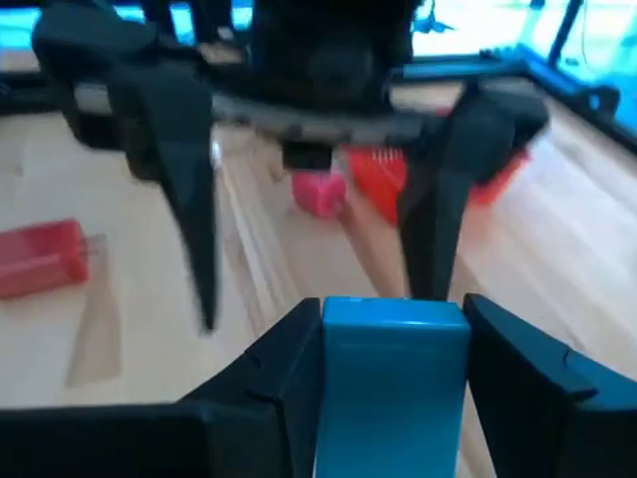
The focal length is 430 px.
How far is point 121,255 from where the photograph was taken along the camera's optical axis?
35.4 centimetres

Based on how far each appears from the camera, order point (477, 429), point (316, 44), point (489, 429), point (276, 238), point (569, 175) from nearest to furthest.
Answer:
point (489, 429)
point (316, 44)
point (477, 429)
point (276, 238)
point (569, 175)

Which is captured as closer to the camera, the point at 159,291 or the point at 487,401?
the point at 487,401

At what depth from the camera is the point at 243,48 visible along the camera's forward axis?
0.64 m

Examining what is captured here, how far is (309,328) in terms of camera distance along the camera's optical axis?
0.09m

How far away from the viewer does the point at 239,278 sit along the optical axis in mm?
342

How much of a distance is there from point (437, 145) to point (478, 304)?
0.277 ft

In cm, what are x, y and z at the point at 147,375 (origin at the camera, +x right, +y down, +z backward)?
(-10.7, 8.6, -28.1)

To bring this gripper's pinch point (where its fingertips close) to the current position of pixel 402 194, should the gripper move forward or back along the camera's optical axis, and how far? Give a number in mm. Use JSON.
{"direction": "forward", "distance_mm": 79}

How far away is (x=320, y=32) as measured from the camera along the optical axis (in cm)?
15.8

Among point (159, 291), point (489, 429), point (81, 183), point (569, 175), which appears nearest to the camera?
point (489, 429)

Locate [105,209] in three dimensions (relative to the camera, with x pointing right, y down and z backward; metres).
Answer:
(-0.185, -0.026, -0.393)

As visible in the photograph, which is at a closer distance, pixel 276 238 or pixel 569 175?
pixel 276 238

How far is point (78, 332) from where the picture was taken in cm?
30.2

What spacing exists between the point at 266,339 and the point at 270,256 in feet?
0.92

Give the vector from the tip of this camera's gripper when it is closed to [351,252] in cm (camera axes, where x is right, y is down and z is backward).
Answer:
(0.7, -0.7, -25.8)

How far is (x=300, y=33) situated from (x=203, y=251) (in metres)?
0.09

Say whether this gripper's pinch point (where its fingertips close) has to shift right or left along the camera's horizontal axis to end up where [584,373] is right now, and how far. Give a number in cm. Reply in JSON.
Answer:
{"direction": "right", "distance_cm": 2.0}

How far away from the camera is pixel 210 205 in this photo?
137 mm

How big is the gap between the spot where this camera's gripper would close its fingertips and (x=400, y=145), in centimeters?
9.0

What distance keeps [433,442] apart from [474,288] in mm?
267

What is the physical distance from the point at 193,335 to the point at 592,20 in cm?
483.1

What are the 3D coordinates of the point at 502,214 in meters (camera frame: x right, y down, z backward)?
(0.185, -0.025, -0.415)

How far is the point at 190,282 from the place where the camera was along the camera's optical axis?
1.103ft

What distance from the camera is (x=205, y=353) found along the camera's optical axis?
293 mm

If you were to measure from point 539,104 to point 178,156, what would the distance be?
0.448 ft

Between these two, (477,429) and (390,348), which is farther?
(477,429)
